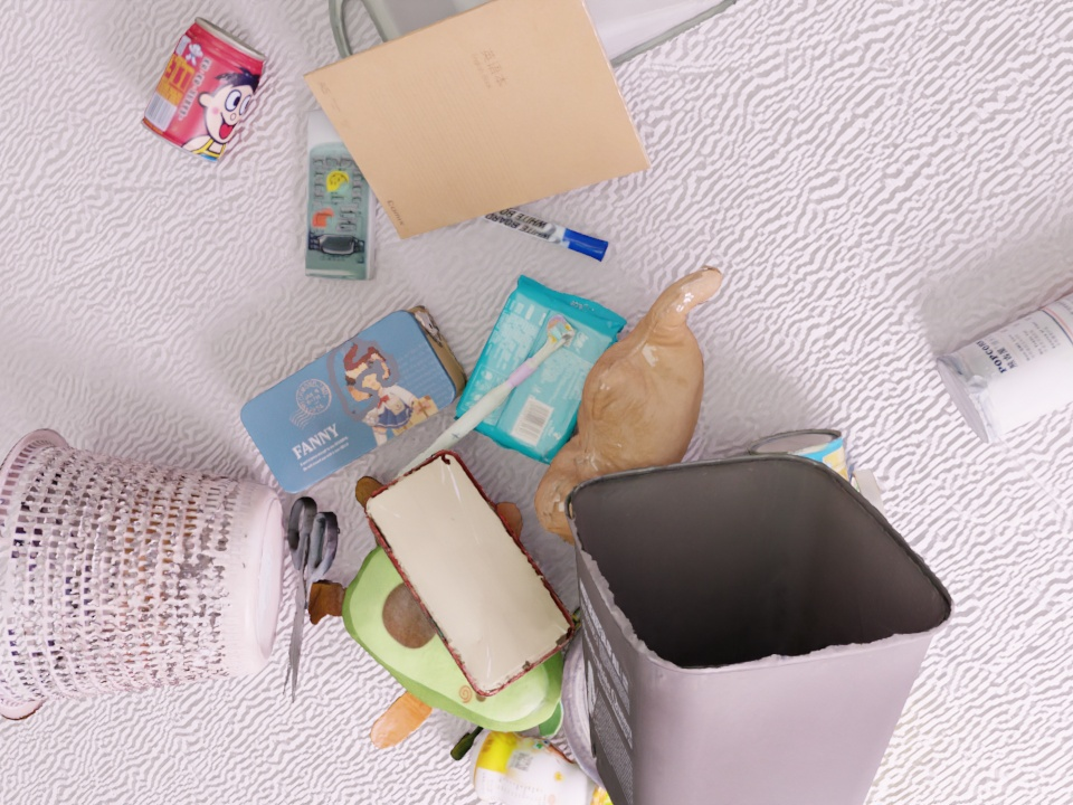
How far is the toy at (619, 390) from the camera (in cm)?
74.9
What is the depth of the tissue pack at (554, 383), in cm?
79.8
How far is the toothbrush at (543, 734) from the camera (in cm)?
86.4
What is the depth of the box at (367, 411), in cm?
82.6
